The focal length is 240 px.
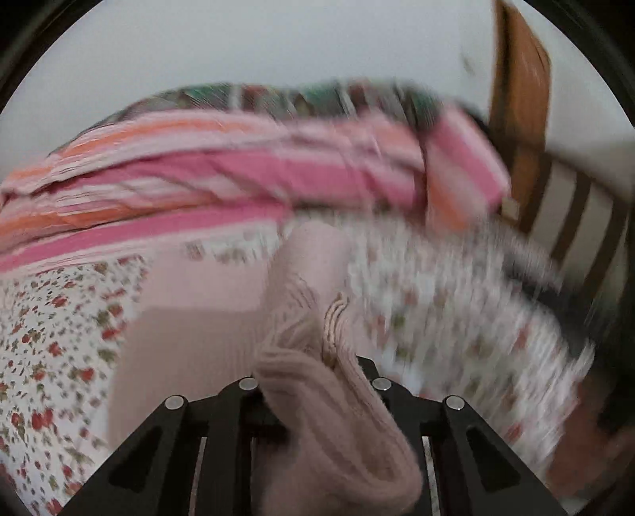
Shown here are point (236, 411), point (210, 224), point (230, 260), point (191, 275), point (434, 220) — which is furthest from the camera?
point (434, 220)

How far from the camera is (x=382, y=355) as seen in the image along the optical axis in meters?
0.21

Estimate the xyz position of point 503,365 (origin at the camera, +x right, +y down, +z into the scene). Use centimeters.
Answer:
(20.8, 9.8, 19.4)

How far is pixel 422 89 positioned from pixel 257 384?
2.122 ft

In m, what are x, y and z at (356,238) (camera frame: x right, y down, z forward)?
(0.075, -0.065, 0.416)

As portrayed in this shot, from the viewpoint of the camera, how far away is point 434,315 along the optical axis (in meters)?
0.26

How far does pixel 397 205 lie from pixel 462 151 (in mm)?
198

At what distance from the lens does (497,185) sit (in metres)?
0.35

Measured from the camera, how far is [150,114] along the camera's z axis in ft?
1.12

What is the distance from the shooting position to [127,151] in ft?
0.98

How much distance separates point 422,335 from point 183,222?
408 millimetres

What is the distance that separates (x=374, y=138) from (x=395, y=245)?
9.19 inches

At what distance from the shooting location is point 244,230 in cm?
39.7

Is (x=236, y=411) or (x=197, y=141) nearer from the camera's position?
(x=236, y=411)

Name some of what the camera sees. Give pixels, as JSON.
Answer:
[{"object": "pale pink knitted garment", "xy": [317, 397]}, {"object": "flowered bedsheet", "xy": [47, 337]}]

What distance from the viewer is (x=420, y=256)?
38.9cm

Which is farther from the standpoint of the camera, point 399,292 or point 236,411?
point 399,292

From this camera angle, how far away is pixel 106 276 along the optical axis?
27.5 centimetres
